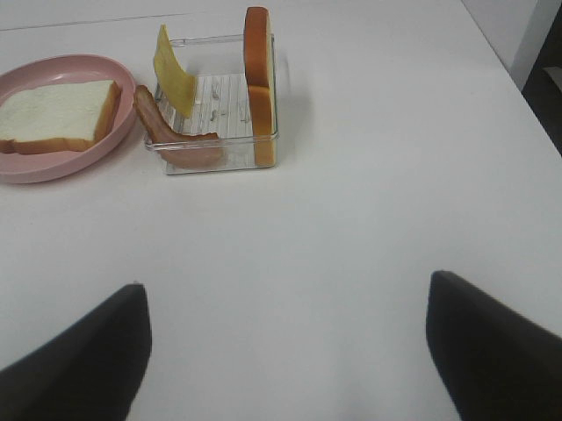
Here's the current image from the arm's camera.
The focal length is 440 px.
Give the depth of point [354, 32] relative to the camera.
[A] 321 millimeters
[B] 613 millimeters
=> [B]
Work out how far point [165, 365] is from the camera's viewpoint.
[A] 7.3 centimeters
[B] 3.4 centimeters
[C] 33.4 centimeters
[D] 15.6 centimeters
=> [C]
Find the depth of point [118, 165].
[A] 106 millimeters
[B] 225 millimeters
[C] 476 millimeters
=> [C]
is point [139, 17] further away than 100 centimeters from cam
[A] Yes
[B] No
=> [B]
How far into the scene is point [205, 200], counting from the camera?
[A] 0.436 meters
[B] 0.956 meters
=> [A]
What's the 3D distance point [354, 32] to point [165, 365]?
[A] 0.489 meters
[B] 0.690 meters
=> [A]
